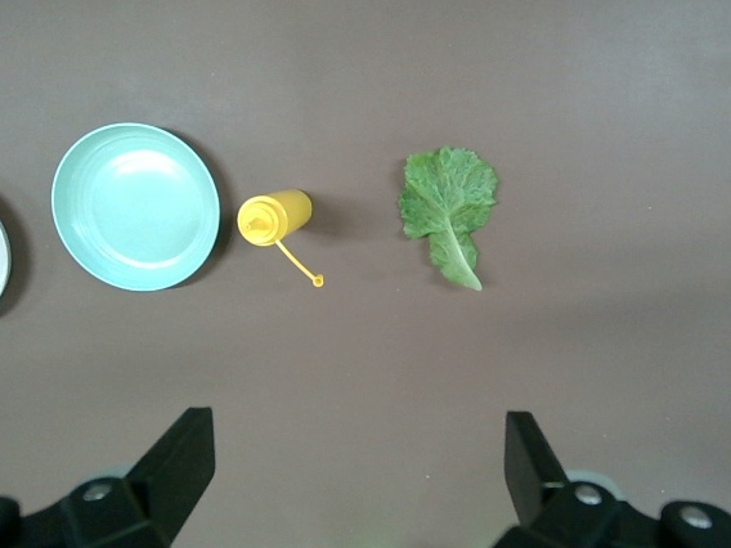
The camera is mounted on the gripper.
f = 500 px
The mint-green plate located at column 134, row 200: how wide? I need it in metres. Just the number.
0.20

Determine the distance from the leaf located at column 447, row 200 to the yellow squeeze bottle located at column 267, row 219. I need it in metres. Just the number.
0.22

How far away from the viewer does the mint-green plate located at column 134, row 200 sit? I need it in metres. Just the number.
0.60

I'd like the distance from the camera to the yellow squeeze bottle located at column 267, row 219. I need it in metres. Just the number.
0.46

